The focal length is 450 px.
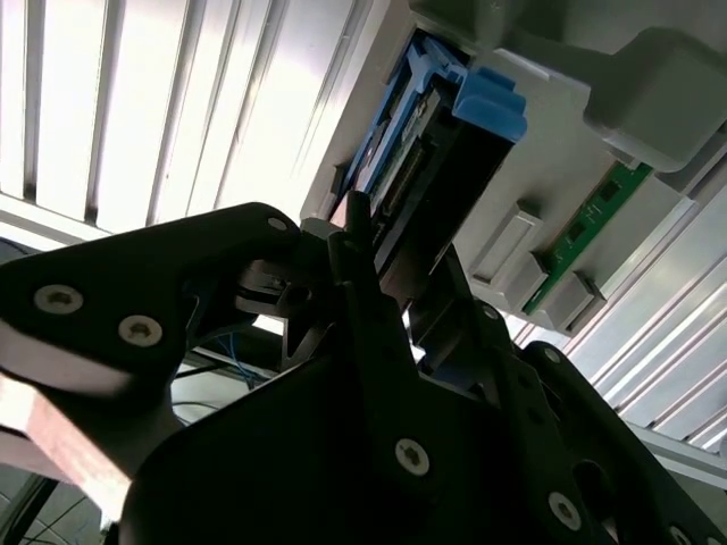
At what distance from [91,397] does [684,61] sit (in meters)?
0.143

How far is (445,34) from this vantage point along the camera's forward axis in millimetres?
219

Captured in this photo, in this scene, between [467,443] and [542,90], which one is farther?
[542,90]

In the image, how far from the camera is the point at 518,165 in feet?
0.855

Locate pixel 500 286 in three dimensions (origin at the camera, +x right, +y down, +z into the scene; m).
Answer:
(0.092, 0.011, 0.301)

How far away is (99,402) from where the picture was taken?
0.066 metres

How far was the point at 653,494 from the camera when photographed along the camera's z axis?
0.083 m

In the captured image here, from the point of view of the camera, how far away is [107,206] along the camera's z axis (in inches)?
11.67

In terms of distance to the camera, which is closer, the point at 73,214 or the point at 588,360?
the point at 73,214

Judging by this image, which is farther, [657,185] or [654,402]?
[654,402]

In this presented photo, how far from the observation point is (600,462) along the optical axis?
0.309ft

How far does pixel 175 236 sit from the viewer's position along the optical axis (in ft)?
0.293

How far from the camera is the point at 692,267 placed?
30.2cm

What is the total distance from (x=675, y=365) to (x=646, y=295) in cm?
7.9

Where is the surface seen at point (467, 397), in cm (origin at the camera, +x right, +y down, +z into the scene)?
(2.1, 2.5, 8.8)

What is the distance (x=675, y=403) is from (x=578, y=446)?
0.352 metres

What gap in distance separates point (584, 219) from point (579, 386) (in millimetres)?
185

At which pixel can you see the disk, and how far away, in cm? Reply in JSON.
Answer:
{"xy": [426, 147], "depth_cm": 11.5}
